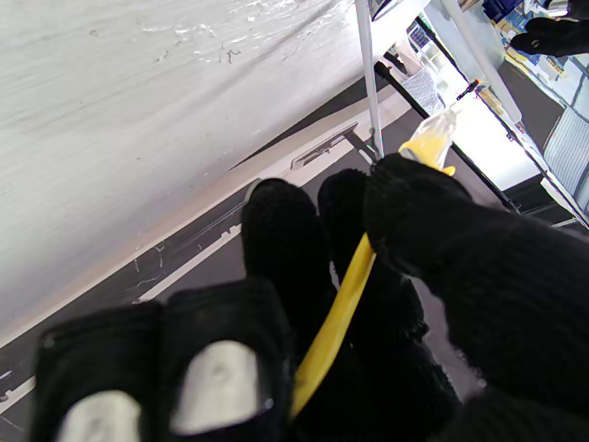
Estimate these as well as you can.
Tell me the distance from the viewpoint to the spot at pixel x=153, y=125.
=> 0.304 m
Which is the more distant of the spot at pixel x=386, y=67 and the spot at pixel x=225, y=191?
=> The spot at pixel x=386, y=67
Are the camera and the spot at pixel x=165, y=241 less than 0.9 m apart?
=> Yes
The spot at pixel x=251, y=59 — depth?
=> 0.332 m
Camera-to-spot at pixel x=109, y=100 range?
=> 0.234 m
how far away is the spot at pixel x=162, y=247 from the camera in this shot
=> 0.596 m
